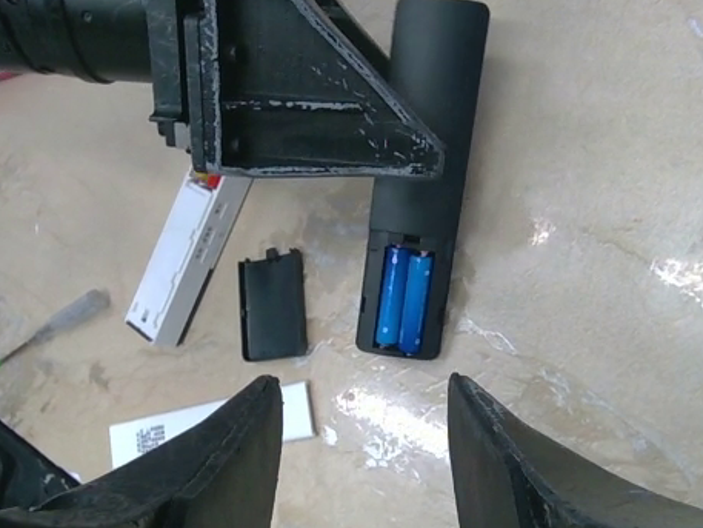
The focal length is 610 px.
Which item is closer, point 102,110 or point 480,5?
point 480,5

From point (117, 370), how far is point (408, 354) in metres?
0.211

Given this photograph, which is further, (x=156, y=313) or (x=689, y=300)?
(x=156, y=313)

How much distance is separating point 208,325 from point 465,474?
257 mm

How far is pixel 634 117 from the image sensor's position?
0.811ft

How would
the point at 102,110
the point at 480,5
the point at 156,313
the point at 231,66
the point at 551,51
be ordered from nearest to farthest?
the point at 231,66
the point at 480,5
the point at 551,51
the point at 156,313
the point at 102,110

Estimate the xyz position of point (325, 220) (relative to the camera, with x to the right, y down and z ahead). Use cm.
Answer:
(-1.3, -2.2, 31.9)

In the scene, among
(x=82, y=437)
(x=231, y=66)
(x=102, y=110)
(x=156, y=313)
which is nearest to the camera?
(x=231, y=66)

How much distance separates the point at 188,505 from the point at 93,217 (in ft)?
1.270

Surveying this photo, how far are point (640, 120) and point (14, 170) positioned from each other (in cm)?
44.8

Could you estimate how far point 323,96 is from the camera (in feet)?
0.685

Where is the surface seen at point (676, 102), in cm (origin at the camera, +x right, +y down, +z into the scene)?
(12.8, -6.4, 24.0)

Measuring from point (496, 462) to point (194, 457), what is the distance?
4.6 cm

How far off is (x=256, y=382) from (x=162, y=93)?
11.5 centimetres

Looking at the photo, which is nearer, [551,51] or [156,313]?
[551,51]

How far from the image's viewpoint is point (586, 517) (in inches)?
2.30

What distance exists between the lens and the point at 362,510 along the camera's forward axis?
0.915 feet

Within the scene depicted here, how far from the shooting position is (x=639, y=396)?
0.227m

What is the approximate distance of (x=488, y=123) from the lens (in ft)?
0.920

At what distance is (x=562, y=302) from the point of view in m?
0.249

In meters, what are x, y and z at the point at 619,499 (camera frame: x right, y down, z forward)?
(0.032, 0.028, 0.069)

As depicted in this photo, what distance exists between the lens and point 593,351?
23.9 centimetres

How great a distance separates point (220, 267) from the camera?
1.154 ft
